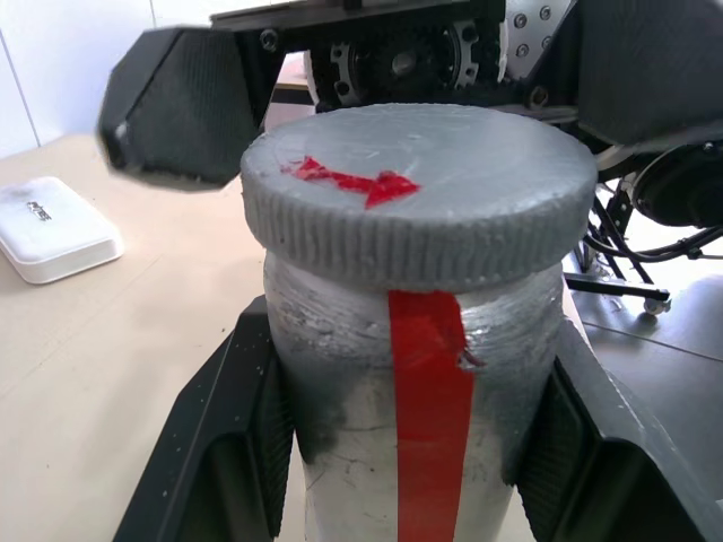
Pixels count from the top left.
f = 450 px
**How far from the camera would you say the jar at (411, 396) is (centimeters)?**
roughly 5.8 centimeters

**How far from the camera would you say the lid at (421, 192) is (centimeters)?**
roughly 5.4 centimeters

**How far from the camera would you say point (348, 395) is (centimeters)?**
roughly 6.0 centimeters

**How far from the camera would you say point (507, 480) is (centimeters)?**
roughly 7.2 centimeters

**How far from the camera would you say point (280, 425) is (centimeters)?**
roughly 6.9 centimeters

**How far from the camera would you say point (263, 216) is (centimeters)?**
roughly 5.8 centimeters

